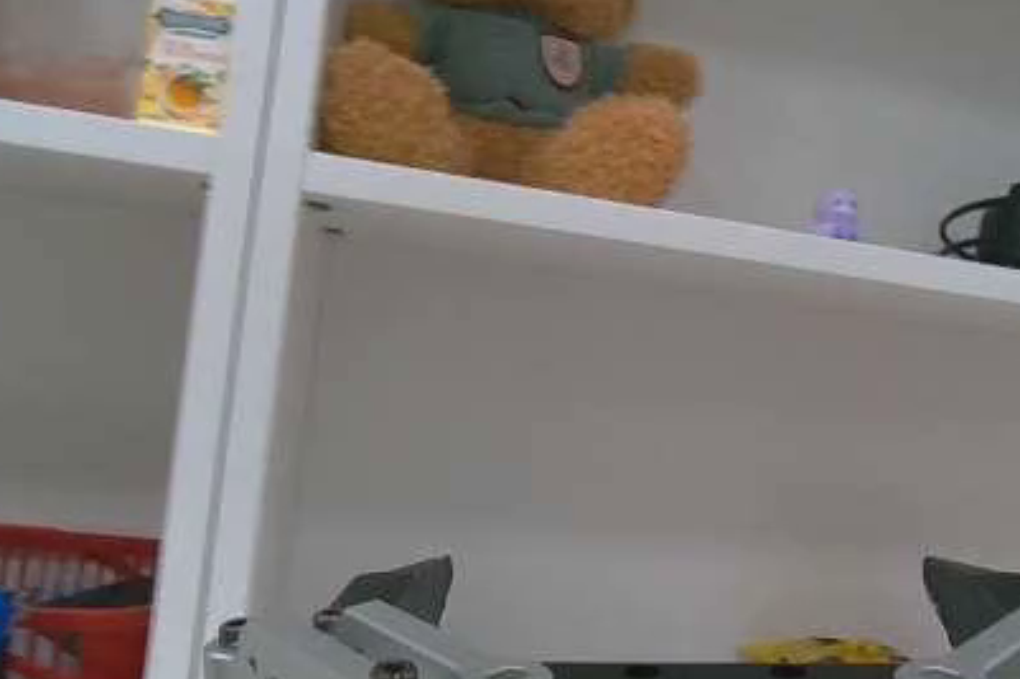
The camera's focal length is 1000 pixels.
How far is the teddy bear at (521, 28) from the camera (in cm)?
61.0
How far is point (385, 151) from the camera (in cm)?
48.2
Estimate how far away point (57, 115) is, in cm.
41.8
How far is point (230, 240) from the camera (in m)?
0.437
